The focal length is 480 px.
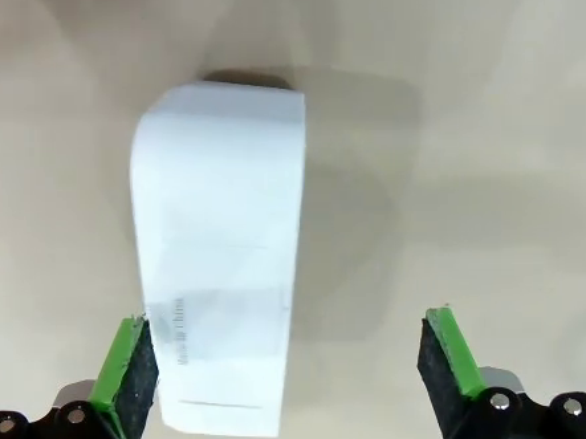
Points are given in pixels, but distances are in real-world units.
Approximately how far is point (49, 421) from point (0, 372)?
0.242 m

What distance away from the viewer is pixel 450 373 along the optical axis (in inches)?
4.48

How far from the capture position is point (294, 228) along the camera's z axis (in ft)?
0.436

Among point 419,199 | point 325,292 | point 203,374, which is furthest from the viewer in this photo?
point 325,292

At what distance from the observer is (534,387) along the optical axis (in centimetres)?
27.1

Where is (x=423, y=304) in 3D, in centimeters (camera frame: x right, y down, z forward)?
(6.5, 4.3, 23.3)

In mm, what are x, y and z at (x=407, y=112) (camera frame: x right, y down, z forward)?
(46, -42, 184)

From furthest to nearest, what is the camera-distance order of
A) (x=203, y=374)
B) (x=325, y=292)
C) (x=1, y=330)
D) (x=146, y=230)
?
(x=1, y=330) → (x=325, y=292) → (x=203, y=374) → (x=146, y=230)

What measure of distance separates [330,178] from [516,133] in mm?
82

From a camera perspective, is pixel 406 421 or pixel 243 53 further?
pixel 406 421

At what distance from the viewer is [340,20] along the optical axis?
16.6 cm

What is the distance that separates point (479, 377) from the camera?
0.355ft

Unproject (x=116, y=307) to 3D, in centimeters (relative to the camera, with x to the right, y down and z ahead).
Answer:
(-9.3, 4.7, 23.9)

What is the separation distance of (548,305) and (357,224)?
122 millimetres

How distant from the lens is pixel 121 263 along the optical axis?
0.737 feet

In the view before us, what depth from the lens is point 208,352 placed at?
0.514 feet

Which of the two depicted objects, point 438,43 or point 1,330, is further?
point 1,330

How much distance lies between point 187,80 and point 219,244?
78mm

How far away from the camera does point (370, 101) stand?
182 millimetres

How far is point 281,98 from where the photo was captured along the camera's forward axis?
151 millimetres

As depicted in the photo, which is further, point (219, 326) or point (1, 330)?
point (1, 330)

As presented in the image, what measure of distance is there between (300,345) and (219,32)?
0.528 feet

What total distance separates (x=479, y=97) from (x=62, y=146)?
178 mm
